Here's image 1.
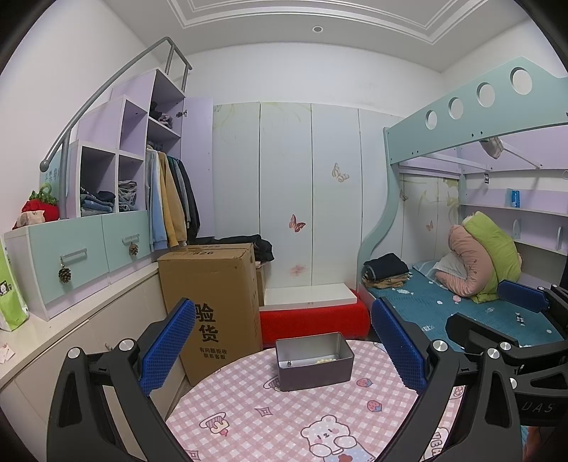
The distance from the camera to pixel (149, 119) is 0.95 meters.
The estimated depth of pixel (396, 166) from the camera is 1.58 meters.
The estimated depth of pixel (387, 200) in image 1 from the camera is 1.64 meters.
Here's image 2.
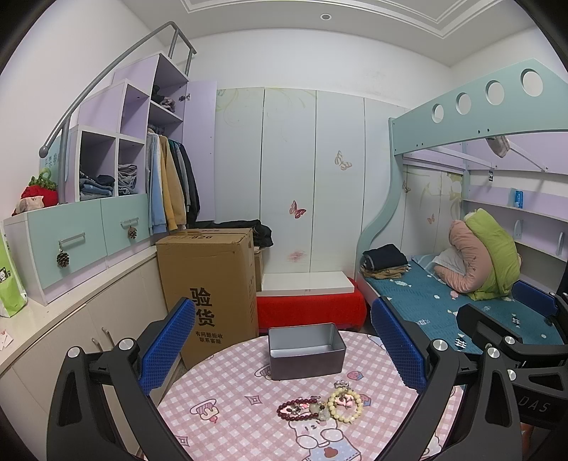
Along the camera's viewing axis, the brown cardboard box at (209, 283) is 0.96 meters out.
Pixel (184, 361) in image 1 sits 1.02 meters from the camera.
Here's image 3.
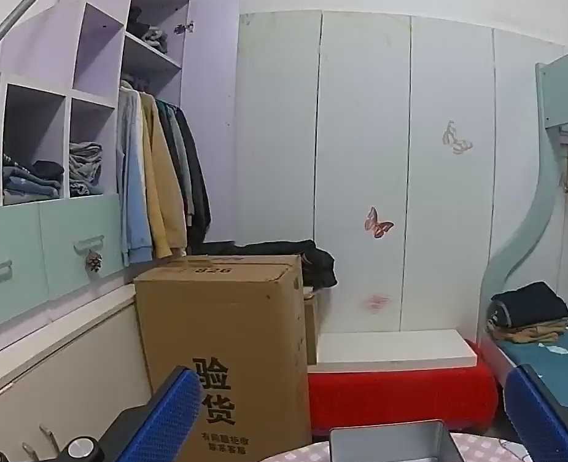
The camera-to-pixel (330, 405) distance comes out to 1.35 meters.
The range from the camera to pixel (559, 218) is 1.45 meters.
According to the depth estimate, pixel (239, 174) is 1.67 meters from the camera.
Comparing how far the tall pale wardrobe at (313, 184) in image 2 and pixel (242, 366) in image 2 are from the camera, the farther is the tall pale wardrobe at (313, 184) in image 2.
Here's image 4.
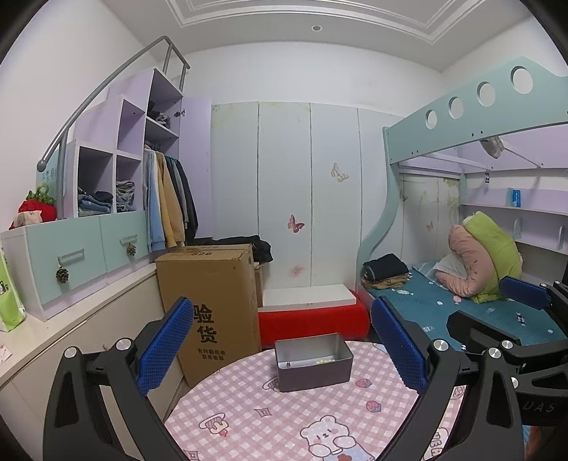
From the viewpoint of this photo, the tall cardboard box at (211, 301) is 0.95 meters away.
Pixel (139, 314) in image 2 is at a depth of 0.77 meters.
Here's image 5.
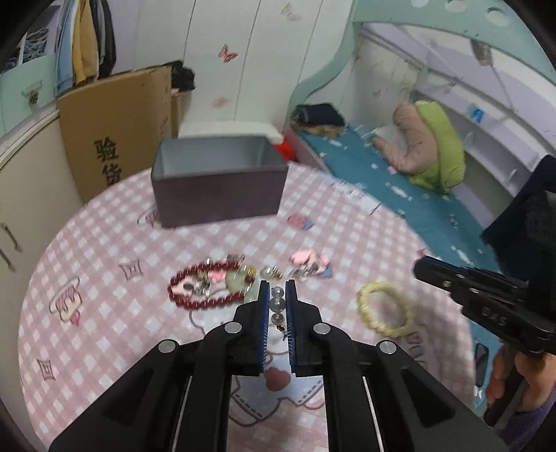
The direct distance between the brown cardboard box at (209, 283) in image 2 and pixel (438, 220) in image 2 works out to 1.94 meters.
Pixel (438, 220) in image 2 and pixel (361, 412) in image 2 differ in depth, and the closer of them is pixel (361, 412) in image 2.
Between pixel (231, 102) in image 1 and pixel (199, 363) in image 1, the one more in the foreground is pixel (199, 363) in image 1.
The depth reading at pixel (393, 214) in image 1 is 1.65 meters.
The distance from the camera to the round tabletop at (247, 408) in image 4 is 0.30 meters.
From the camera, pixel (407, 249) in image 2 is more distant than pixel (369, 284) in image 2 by 0.26 meters.
